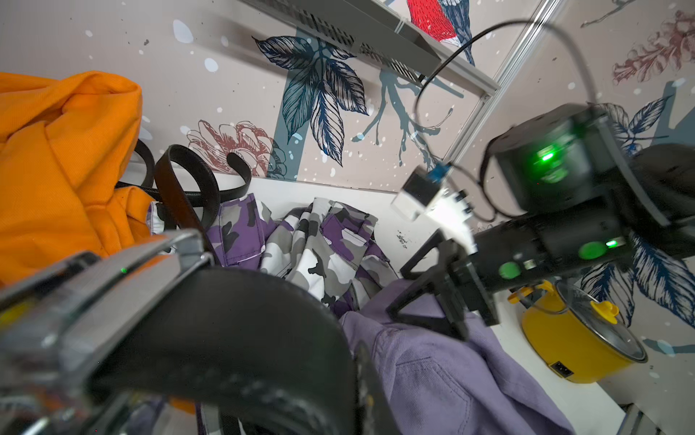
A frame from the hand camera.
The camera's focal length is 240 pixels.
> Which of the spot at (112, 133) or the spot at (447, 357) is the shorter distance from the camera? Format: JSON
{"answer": "spot at (447, 357)"}
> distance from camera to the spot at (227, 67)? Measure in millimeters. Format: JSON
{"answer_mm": 504}
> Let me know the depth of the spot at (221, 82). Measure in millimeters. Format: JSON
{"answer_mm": 515}
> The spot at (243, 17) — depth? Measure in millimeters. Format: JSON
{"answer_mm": 469}
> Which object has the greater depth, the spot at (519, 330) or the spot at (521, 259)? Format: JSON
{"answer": "spot at (519, 330)"}
